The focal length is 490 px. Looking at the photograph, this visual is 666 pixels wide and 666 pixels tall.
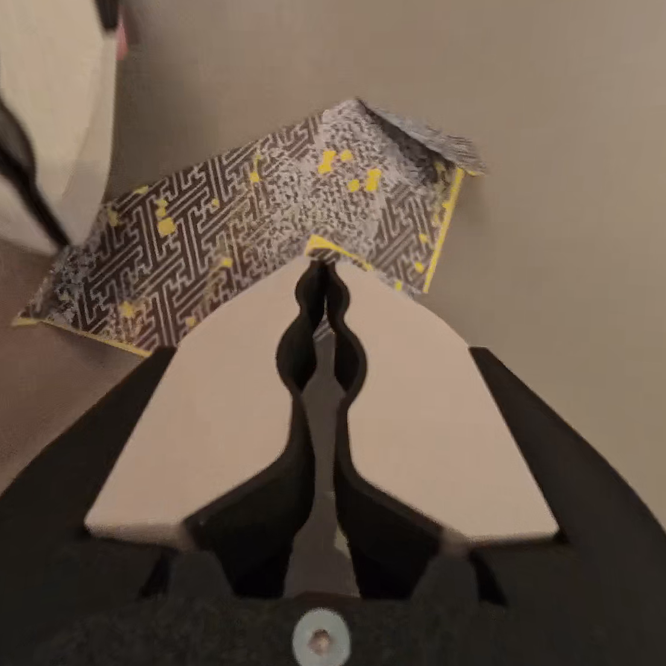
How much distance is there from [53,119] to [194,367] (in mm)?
70

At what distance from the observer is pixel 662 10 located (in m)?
0.190

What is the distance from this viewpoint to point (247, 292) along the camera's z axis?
4.28 inches

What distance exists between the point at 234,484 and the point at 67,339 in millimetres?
111

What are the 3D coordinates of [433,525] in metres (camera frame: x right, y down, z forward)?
(0.013, 0.025, 0.066)

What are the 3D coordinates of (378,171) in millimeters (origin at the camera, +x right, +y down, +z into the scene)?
(16, -58, 171)

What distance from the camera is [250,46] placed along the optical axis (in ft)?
0.555

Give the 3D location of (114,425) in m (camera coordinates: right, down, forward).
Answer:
(-0.035, 0.014, 0.077)

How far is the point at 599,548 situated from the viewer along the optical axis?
6.4cm

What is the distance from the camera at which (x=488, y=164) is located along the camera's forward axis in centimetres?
17.6

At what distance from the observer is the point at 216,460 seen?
0.073m

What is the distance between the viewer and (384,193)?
0.170m

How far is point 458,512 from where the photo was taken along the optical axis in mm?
68

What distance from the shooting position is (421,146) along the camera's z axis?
17.4 centimetres
